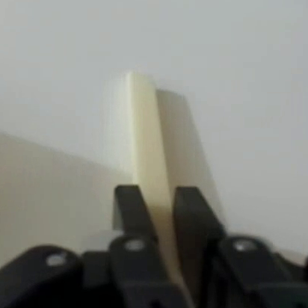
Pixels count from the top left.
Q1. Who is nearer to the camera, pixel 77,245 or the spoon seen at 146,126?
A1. Pixel 77,245 is closest.

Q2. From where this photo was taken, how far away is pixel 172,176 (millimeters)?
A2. Maybe 197 mm.

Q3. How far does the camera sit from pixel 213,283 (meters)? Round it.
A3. Pixel 213,283 sits about 0.13 m away.

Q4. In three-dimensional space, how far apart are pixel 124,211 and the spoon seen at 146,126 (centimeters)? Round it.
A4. The distance is about 6 cm.

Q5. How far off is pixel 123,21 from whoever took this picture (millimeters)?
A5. Somewhere near 229 mm.

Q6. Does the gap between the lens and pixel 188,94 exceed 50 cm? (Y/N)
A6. N

